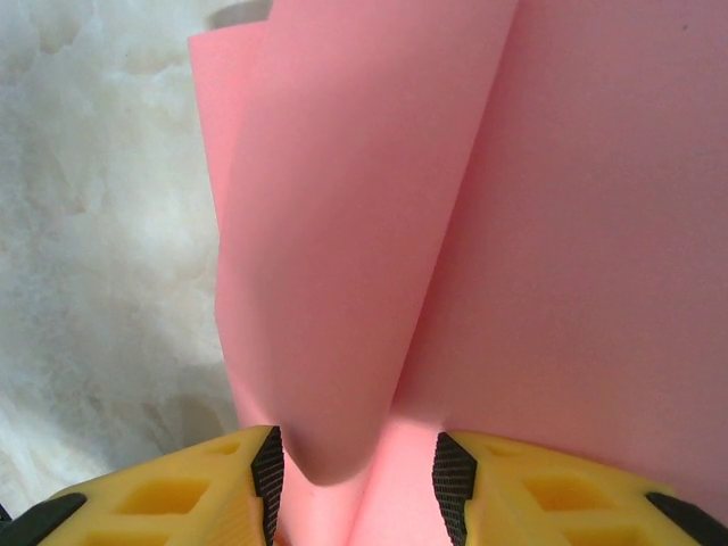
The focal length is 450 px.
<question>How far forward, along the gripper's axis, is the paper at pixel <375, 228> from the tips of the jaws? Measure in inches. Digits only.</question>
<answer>0.4</answer>
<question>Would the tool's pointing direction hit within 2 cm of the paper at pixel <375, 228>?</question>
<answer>no</answer>
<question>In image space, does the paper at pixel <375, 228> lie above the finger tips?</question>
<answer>yes</answer>
